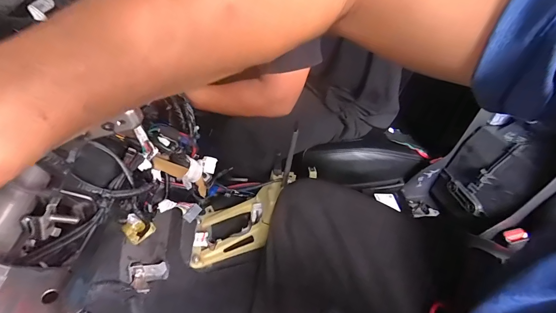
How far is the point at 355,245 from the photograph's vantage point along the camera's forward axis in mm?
455

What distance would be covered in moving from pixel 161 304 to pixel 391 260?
1.486 feet

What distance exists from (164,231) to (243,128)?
275 mm

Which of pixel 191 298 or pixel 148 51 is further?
pixel 191 298

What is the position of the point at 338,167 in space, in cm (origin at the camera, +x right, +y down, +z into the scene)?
(16.4, 2.9, 82.3)

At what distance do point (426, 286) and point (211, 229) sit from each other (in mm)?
473

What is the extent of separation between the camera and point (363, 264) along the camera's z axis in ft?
1.444

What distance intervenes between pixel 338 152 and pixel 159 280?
53.0cm

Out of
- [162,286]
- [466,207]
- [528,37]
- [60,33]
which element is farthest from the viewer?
[466,207]

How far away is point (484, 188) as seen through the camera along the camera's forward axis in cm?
74.3

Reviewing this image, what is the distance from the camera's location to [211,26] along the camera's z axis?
0.503ft

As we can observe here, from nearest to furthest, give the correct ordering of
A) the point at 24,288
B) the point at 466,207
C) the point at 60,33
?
the point at 60,33 → the point at 24,288 → the point at 466,207

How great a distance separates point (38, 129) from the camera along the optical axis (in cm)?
12.3

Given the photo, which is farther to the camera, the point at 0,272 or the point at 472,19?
the point at 0,272

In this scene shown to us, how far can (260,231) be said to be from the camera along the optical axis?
686mm

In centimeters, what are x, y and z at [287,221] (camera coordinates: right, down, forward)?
(1.6, 11.4, 53.2)

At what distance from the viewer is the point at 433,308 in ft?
1.299

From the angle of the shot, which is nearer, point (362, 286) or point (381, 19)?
point (381, 19)

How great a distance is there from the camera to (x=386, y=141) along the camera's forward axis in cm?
95.0

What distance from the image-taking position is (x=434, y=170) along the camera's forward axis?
86.8cm

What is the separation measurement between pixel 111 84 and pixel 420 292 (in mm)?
448

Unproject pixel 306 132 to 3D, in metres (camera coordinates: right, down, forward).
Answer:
(0.081, -0.068, 0.846)

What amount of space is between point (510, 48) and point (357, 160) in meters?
0.665
